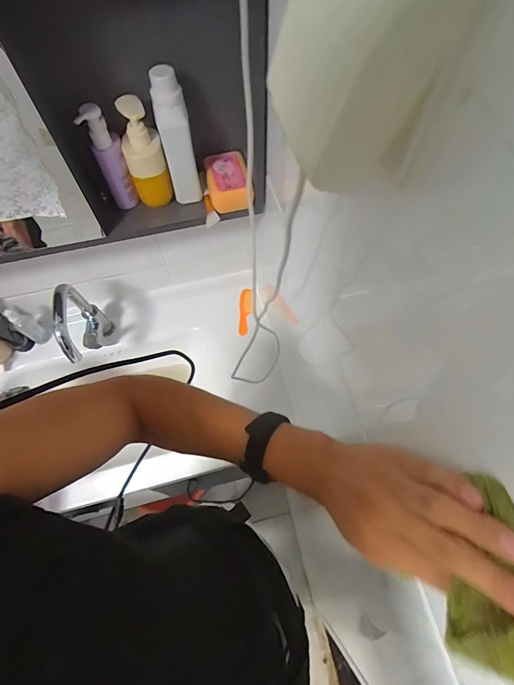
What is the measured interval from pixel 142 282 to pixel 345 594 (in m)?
1.341

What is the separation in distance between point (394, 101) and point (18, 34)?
49.7cm

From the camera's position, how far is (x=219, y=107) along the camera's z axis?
67.4cm

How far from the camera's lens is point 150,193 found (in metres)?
0.596

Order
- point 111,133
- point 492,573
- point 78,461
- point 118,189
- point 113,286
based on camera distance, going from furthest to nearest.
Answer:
point 113,286 → point 118,189 → point 111,133 → point 78,461 → point 492,573

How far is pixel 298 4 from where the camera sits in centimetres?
19.1

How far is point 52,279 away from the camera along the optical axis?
2.550 ft

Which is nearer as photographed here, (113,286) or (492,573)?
(492,573)

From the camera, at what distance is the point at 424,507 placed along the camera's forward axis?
215 mm

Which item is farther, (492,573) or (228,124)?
(228,124)

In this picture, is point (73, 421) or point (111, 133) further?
point (111, 133)

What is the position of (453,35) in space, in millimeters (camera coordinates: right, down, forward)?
(78, -121, 141)

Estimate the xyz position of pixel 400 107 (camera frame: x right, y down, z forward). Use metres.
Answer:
(0.067, -0.109, 0.166)

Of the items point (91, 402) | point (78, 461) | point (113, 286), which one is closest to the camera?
point (78, 461)

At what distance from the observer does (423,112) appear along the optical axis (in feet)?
0.561

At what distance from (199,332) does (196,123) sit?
461mm

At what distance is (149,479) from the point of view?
2.445 ft

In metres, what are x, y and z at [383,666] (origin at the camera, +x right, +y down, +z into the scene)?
(0.434, 1.115, 1.228)

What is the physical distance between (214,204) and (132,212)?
15.1 centimetres

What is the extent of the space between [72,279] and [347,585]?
1.416 meters

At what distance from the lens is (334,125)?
0.168m

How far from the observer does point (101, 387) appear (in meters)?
0.386

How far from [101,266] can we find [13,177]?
354mm
